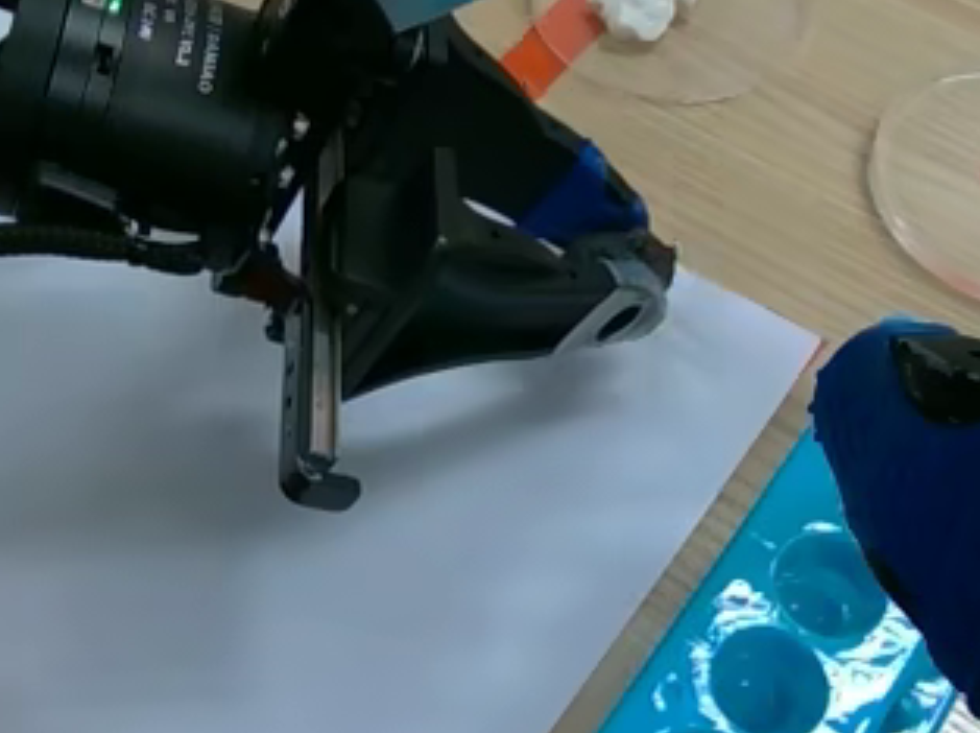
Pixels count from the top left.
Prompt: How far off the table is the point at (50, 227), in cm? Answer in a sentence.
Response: Relative to the table, the height of the point at (50, 227) is 9.1 cm.

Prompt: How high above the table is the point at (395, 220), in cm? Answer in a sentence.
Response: Relative to the table, the height of the point at (395, 220) is 8.2 cm.

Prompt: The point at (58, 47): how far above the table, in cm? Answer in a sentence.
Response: Relative to the table, the height of the point at (58, 47) is 12.1 cm.

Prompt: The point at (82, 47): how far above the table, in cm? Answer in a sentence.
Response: The point at (82, 47) is 12.0 cm above the table.

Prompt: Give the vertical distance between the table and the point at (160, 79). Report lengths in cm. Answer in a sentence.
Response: Measured up from the table, the point at (160, 79) is at 11.3 cm.

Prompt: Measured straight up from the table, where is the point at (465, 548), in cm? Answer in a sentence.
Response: Relative to the table, the height of the point at (465, 548) is 0.0 cm.

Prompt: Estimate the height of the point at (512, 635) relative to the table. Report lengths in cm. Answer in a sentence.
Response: Measured up from the table, the point at (512, 635) is at 0.0 cm.

